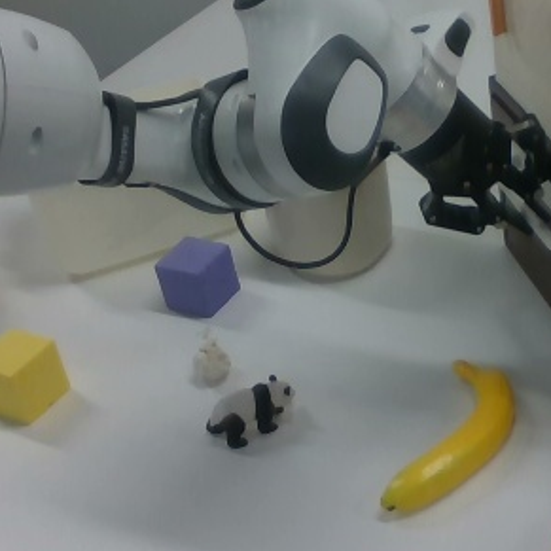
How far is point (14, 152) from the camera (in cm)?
62.8
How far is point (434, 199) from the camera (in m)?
1.00
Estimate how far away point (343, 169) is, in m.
0.81
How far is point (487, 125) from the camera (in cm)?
95.1
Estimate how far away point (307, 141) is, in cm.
79.1
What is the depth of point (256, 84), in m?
0.81
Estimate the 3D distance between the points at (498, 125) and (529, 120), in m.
0.03
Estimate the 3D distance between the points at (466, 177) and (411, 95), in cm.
12.5
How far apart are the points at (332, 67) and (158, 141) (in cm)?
14.2
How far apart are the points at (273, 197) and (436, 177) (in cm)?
16.5
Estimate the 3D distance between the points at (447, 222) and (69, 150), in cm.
42.7
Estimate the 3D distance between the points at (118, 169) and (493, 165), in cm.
32.2
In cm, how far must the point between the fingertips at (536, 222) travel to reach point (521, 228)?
2.2
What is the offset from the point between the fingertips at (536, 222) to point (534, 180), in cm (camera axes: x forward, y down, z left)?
-4.9, -3.6, 0.8
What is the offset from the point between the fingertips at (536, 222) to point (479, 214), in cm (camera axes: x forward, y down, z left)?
-2.8, -0.6, 5.4
